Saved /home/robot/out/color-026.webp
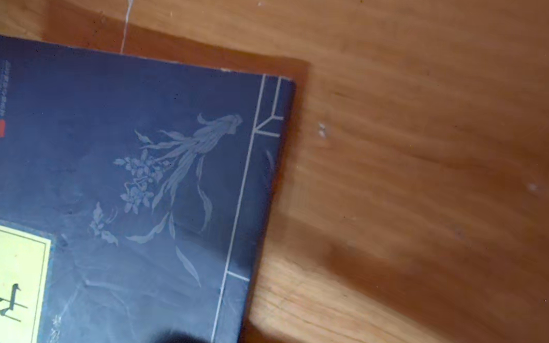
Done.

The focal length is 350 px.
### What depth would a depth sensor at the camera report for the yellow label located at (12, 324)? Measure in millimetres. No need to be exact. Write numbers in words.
One hundred thirty-five millimetres

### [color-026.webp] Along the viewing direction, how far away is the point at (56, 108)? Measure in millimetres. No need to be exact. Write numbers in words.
One hundred thirty-one millimetres

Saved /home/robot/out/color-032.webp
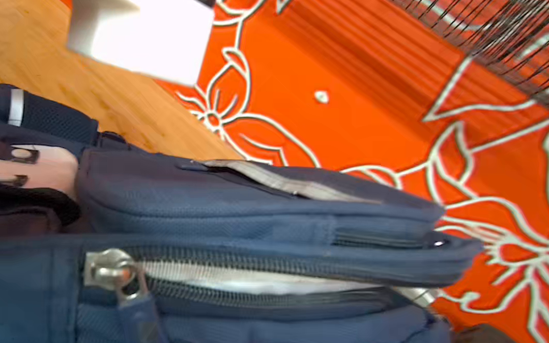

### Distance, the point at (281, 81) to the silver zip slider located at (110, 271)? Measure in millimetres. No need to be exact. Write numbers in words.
Four hundred seventy-six millimetres

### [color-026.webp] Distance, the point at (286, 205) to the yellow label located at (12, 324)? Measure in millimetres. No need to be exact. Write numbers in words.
One hundred thirty-four millimetres

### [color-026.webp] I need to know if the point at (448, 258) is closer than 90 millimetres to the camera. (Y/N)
N

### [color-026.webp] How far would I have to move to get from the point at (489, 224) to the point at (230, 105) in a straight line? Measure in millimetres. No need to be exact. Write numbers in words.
Eighty-five millimetres

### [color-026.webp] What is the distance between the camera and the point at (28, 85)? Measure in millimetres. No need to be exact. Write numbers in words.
One hundred twenty-nine millimetres

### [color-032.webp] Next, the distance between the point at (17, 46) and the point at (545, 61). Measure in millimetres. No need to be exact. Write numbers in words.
Six hundred twenty-eight millimetres

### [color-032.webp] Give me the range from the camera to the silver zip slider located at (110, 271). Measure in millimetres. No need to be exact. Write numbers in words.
One hundred eight millimetres

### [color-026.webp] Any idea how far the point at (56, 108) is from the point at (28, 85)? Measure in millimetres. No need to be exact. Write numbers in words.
Sixteen millimetres

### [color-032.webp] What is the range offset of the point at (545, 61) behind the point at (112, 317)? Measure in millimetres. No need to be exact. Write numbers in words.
Three hundred fifty millimetres

